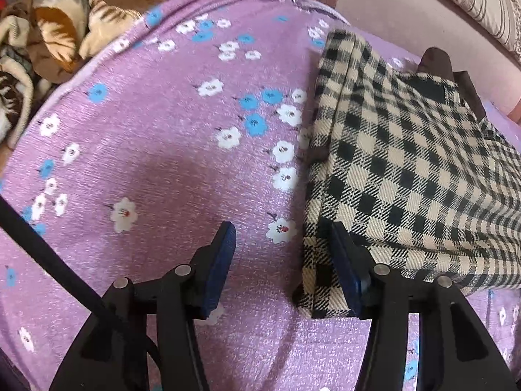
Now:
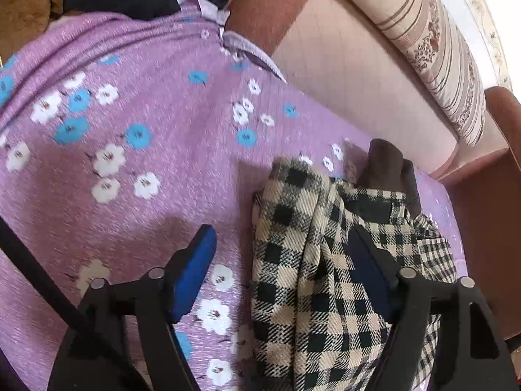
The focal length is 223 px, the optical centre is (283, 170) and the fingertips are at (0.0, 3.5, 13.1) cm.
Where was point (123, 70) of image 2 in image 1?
[231, 13]
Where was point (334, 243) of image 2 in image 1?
[383, 88]
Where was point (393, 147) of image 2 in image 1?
[439, 50]
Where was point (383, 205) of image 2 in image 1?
[435, 86]
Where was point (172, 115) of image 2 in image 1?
[267, 31]
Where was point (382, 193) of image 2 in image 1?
[432, 77]
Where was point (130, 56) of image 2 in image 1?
[234, 8]
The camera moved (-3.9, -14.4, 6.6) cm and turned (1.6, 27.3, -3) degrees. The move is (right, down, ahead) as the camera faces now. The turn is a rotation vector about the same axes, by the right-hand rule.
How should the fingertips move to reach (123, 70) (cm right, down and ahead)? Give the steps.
In image 1: (231, 13)
Lens distortion: too large to triangulate
Estimated depth ≈ 14.5 cm
Right of the camera ≈ -14.1 cm
Down from the camera ≈ -8.9 cm
From the fingertips = (right, down, depth) − fingertips = (-14.1, -8.9, 14.5) − (0.0, 3.5, 13.1) = (-14.1, -12.4, 1.4) cm
Would the fingertips close on that exact spot? no
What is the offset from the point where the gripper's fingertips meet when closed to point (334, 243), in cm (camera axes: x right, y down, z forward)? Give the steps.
In image 1: (383, 88)
Lens distortion: too large to triangulate
Estimated depth ≈ 17.7 cm
Right of the camera ≈ 4.3 cm
Down from the camera ≈ 6.1 cm
From the fingertips = (right, down, depth) − fingertips = (4.3, 6.1, 17.7) − (0.0, 3.5, 13.1) = (4.3, 2.6, 4.6) cm
Would the fingertips close on that exact spot? no
